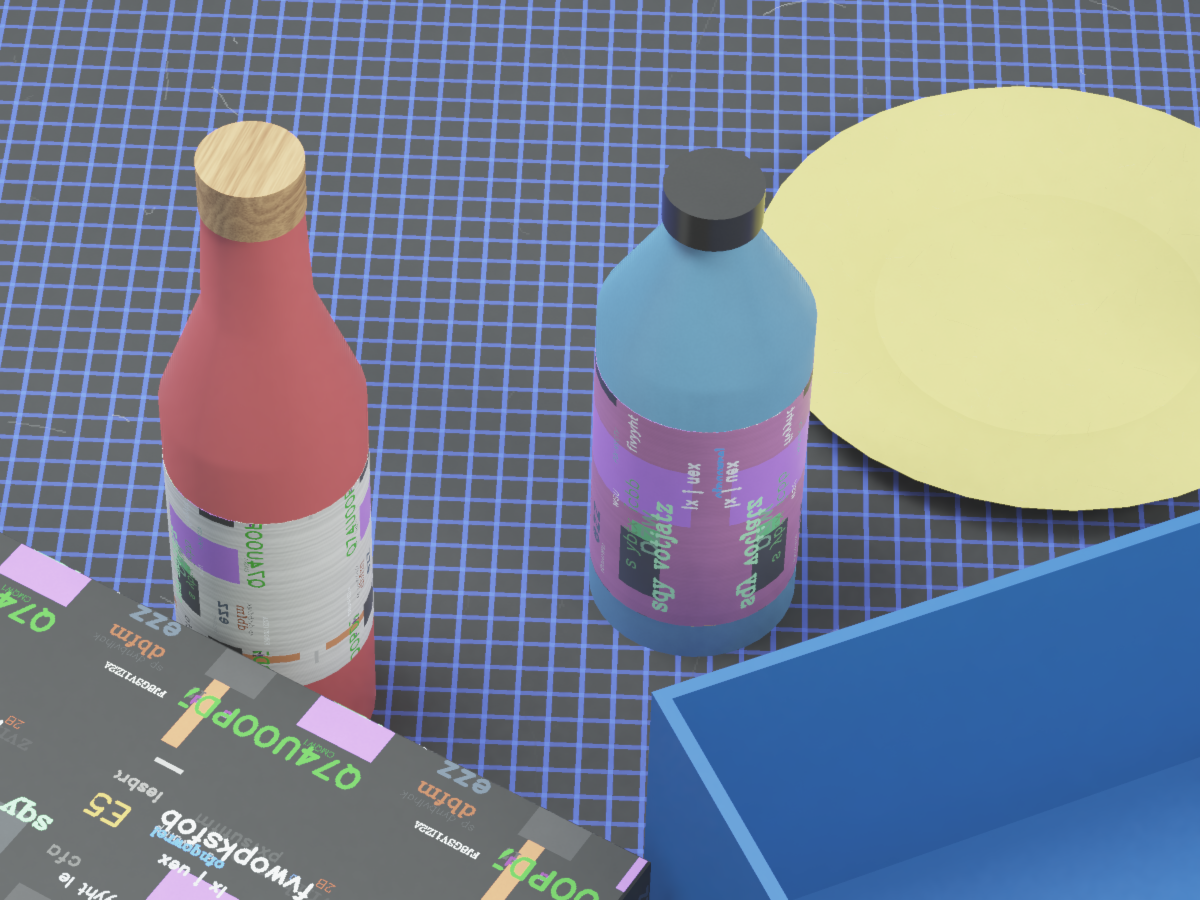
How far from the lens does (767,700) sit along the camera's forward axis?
1.185 metres

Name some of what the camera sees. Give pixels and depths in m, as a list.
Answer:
- plate (1008, 294): 1.436 m

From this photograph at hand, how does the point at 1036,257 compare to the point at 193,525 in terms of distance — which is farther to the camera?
the point at 1036,257

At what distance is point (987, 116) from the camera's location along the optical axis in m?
1.482

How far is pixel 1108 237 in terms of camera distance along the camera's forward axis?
57.29 inches

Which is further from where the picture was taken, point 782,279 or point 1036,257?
point 1036,257

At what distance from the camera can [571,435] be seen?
1.393m

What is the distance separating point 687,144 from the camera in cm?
148.8

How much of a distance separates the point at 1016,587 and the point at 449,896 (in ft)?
0.599

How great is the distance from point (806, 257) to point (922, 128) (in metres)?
0.076

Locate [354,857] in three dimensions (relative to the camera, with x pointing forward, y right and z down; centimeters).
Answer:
(119.6, -6.9, 11.5)

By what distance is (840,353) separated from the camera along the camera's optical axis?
1406 millimetres

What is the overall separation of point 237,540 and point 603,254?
27.2 cm

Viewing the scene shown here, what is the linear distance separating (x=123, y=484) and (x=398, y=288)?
126mm

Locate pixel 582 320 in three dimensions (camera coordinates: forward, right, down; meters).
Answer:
(1.429, -0.006, -0.044)

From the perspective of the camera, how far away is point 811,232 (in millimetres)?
1442

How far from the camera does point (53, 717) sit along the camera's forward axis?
1.228 meters

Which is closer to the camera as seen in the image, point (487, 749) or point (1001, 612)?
point (1001, 612)
